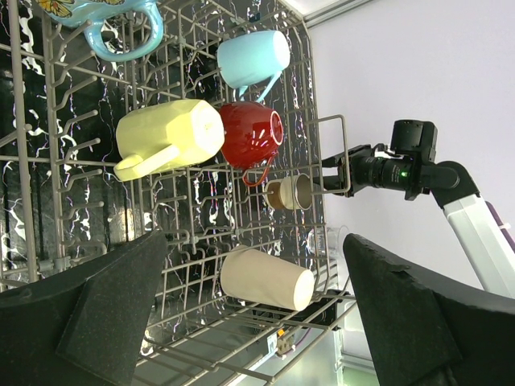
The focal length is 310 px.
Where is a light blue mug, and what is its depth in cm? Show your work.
Location: (253, 58)
Edges: (223, 78), (290, 55)
Apparent span = √((290 - 223)² + (78 - 55)²) = 71 px
Real span ≈ 11.9 cm
Distance = focal length × real span / apparent span = 310 × 11.9 / 71 = 52.0 cm
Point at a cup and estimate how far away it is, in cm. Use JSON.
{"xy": [253, 125], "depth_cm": 48.7}
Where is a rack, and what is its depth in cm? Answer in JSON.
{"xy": [45, 54], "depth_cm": 35.5}
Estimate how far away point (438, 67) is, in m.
0.77
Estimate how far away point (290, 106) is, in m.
0.80
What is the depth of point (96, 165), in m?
0.40
